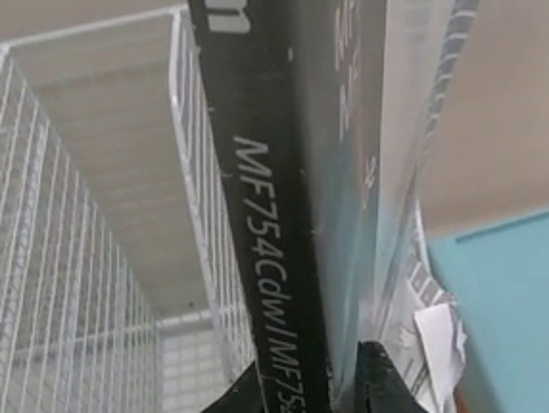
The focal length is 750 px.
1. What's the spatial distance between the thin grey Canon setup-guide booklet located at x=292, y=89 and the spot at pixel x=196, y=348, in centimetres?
49.8
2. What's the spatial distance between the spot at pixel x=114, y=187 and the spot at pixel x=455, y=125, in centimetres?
22.5
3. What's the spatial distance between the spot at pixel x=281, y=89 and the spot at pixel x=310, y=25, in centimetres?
0.6
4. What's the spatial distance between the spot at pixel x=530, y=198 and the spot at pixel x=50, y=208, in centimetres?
34.8
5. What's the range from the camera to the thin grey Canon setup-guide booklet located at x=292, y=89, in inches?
2.5
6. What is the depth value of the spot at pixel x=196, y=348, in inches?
21.5
